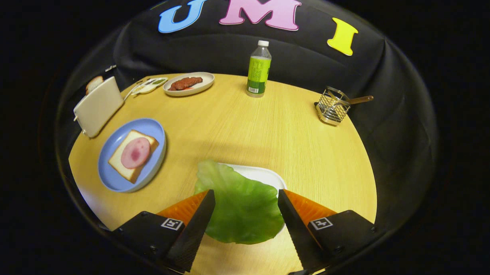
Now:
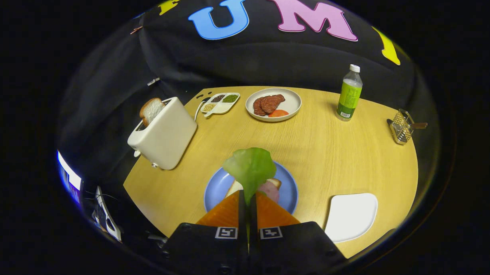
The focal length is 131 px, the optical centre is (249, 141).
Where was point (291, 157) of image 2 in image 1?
[179, 123]
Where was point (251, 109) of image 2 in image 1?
[168, 87]
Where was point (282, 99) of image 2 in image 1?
[199, 80]
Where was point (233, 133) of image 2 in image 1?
[145, 107]
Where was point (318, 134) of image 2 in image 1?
[216, 106]
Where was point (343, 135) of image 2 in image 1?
[246, 107]
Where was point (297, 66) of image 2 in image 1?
[226, 54]
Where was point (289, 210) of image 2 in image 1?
[155, 166]
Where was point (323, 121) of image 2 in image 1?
[228, 96]
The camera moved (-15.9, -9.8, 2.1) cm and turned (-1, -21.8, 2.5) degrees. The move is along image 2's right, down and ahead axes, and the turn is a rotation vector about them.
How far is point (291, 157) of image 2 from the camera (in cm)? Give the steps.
Match in image 1: (179, 123)
Lens distortion: too large to triangulate
Depth ≈ 31.0 cm
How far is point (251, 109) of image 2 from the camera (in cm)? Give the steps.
Match in image 1: (168, 87)
Lens distortion: too large to triangulate
Depth ≈ 45.4 cm
